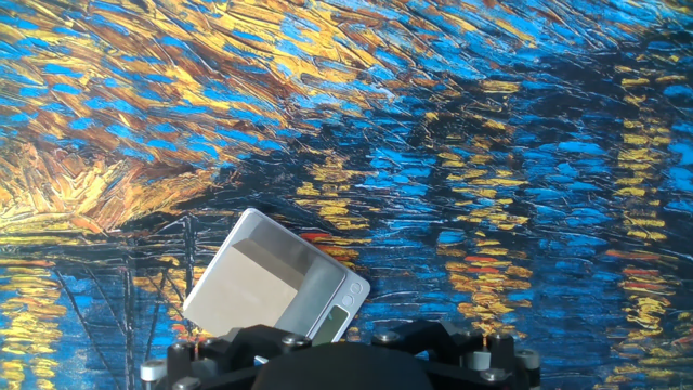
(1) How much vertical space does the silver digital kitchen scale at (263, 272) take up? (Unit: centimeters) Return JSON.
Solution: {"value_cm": 7.6}
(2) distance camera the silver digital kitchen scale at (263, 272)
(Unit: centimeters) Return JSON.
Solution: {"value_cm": 34.6}
